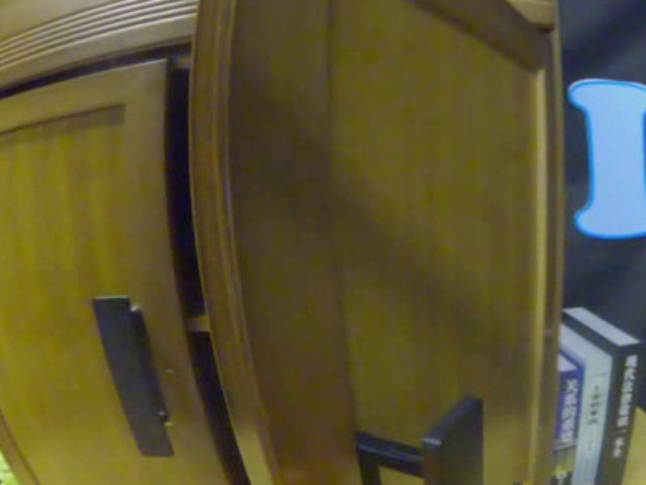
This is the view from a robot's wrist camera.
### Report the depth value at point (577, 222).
Around 65.1 centimeters.

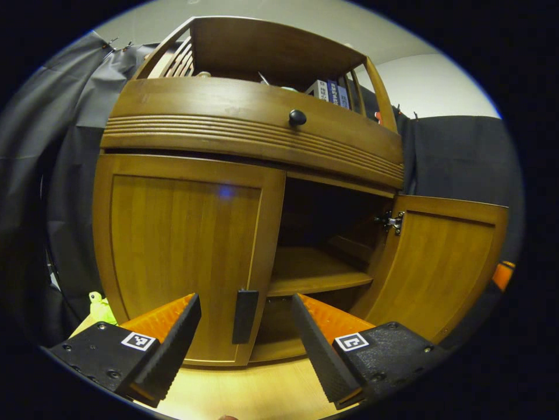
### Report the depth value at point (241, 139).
Around 22.1 centimeters.

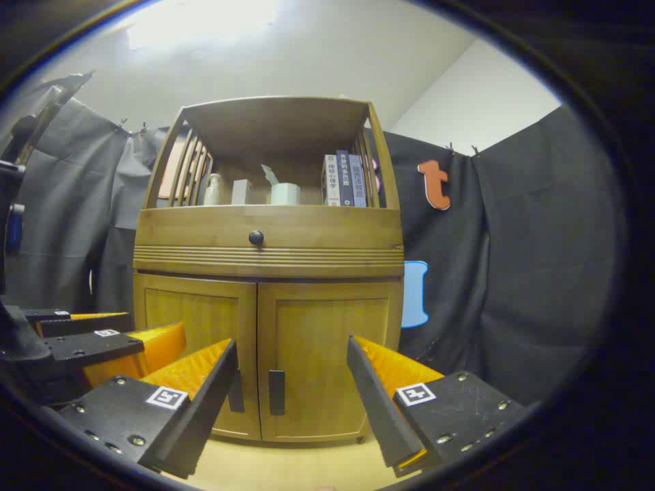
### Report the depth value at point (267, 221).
Around 37.4 centimeters.

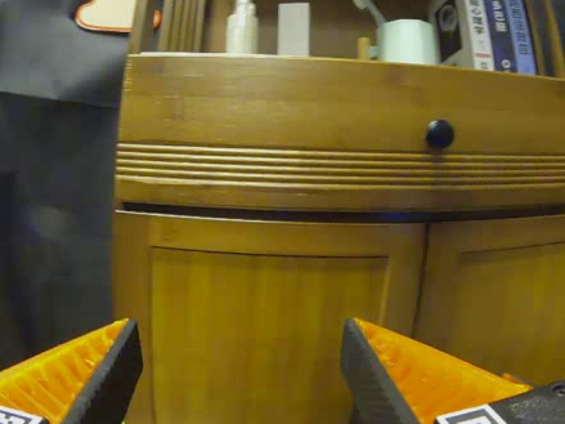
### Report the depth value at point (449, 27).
Around 59.6 centimeters.

